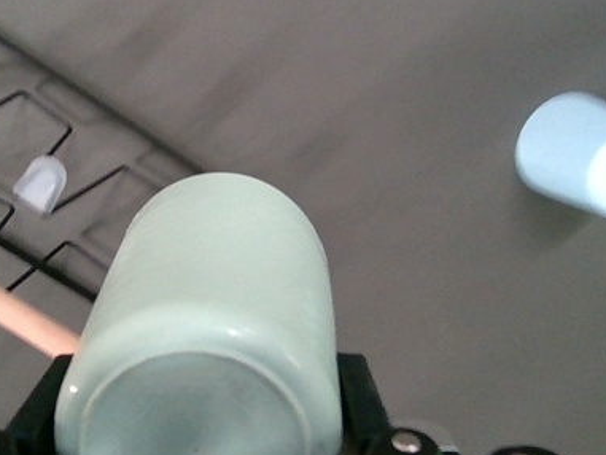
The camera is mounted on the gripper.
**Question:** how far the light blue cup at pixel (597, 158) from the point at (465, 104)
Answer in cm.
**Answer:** 9.9

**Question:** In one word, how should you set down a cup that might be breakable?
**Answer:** Gently

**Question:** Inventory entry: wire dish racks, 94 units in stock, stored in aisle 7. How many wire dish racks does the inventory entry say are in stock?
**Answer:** The entry lists 94 units in stock.

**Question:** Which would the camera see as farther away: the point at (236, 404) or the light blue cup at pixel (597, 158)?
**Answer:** light blue cup at pixel (597, 158)

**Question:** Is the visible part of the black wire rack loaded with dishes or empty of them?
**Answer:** Empty of dishes

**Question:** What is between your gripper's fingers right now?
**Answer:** A pale green cup

